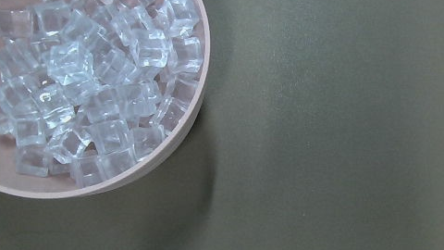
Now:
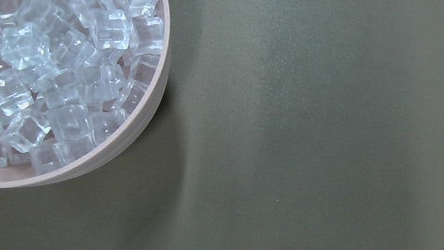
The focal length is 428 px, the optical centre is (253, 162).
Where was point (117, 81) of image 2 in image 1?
[154, 97]
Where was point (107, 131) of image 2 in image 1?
[146, 146]
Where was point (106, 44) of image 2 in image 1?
[146, 62]
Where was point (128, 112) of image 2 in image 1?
[166, 128]
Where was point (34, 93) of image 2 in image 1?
[76, 107]
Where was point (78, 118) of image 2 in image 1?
[119, 132]
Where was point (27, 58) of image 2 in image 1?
[71, 74]
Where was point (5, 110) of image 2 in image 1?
[49, 123]
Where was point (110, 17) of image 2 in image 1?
[150, 36]
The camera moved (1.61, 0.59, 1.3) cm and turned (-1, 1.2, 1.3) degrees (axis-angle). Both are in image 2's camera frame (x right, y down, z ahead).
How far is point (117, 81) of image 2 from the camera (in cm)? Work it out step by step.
Same point in image 1: (154, 97)
Lens distortion: small
Corrected for the turn = (154, 97) rotated by (1, -1.2, -1.3) degrees = (143, 91)
Parallax in x = 143 - 117 = 26 px
Pixels from centre = 143 - 253 = -110 px
Depth = (focal length * move right - pixels from centre * move ahead) / parallax = (428 * 1.61 - (-110) * 1.3) / 26 = (689.08 - (-143)) / 26 = 832.08 / 26 = 32.0 cm
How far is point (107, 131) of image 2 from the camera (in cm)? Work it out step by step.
Same point in image 1: (146, 146)
Lens distortion: small
Corrected for the turn = (146, 146) rotated by (1, -1.2, -1.3) degrees = (136, 141)
Parallax in x = 136 - 107 = 29 px
Pixels from centre = 136 - 253 = -117 px
Depth = (focal length * move right - pixels from centre * move ahead) / parallax = (428 * 1.61 - (-117) * 1.3) / 29 = (689.08 - (-152.1)) / 29 = 841.18 / 29 = 29.0 cm
